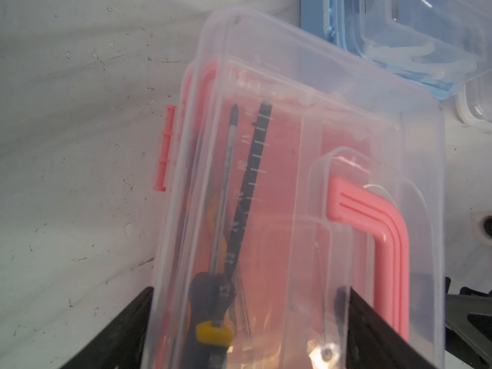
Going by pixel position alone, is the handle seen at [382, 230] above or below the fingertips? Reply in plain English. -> In the image, the handle seen at [382, 230] is above the fingertips.
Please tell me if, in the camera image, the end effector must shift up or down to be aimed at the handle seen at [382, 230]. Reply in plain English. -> Up, toward the handle seen at [382, 230].
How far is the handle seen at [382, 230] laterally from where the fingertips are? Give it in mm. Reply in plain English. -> Something like 61 mm right.
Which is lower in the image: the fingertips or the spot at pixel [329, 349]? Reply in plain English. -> The spot at pixel [329, 349] is lower in the image.
